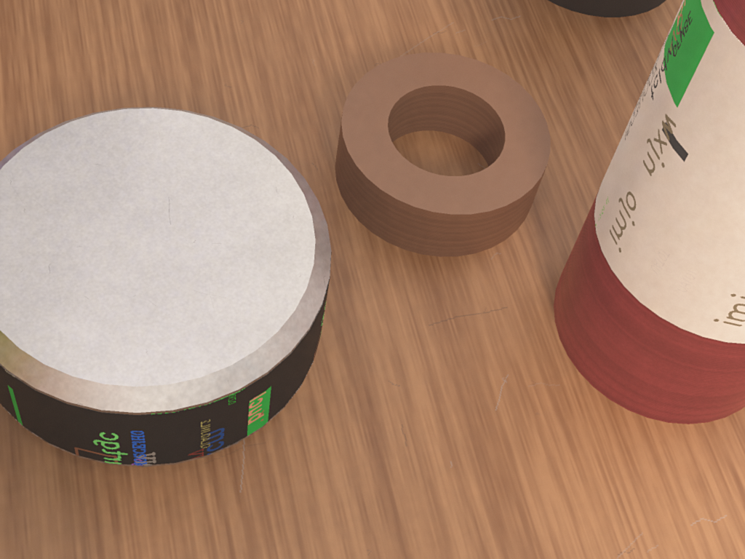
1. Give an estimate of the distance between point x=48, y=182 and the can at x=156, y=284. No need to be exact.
approximately 4 centimetres
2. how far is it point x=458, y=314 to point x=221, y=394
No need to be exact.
approximately 8 centimetres
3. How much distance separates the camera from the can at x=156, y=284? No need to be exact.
approximately 26 centimetres
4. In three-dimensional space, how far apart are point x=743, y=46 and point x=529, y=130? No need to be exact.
approximately 11 centimetres
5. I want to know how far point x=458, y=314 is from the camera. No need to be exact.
approximately 31 centimetres
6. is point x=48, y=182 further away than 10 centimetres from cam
yes
